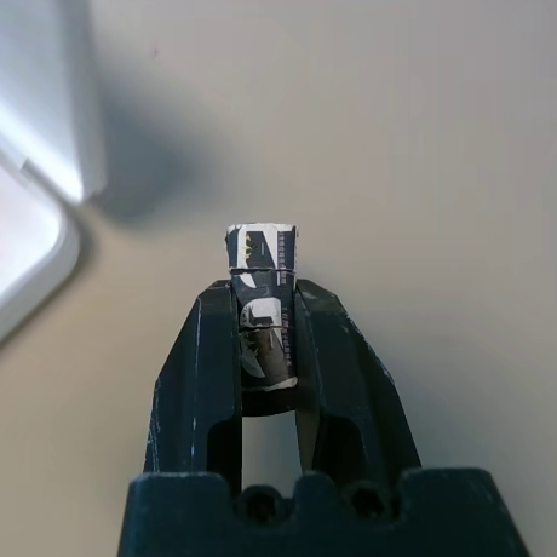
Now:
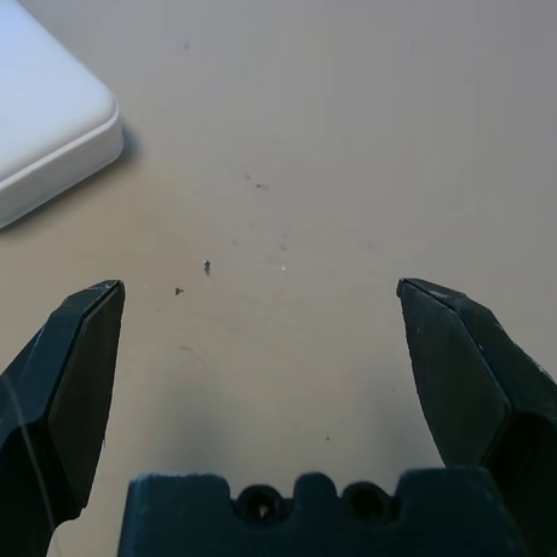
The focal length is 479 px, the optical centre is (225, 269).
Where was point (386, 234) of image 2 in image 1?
[471, 336]
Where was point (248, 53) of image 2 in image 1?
[248, 56]
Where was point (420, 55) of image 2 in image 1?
[496, 18]
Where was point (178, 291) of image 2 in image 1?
hidden
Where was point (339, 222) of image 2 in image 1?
[402, 325]
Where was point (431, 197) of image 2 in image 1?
[531, 263]
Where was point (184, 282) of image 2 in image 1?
hidden
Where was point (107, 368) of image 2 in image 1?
on the gripper
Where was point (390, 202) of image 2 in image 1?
[472, 281]
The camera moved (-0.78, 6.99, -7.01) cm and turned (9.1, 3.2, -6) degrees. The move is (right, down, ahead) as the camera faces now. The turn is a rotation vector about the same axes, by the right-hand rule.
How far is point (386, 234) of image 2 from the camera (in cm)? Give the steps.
In image 1: (471, 336)
Lens distortion: small
Corrected for the turn = (471, 336) rotated by (-9.1, -3.2, 6) degrees = (435, 438)
Parallax in y = 438 - 234 = 204 px
Pixels from centre = 438 - 269 = 169 px
Depth = (focal length * move down - pixels from centre * move ahead) / parallax = (479 * 6.99 - 169 * (-7.01)) / 204 = (3348.21 - (-1184.69)) / 204 = 4532.9 / 204 = 22.2 cm
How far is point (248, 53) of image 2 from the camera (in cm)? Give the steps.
In image 1: (248, 56)
Lens distortion: small
Corrected for the turn = (248, 56) rotated by (-9.1, -3.2, 6) degrees = (238, 144)
Parallax in y = 144 - 53 = 91 px
Pixels from centre = 144 - 269 = -125 px
Depth = (focal length * move down - pixels from centre * move ahead) / parallax = (479 * 6.99 - (-125) * (-7.01)) / 91 = (3348.21 - 876.25) / 91 = 2471.96 / 91 = 27.2 cm
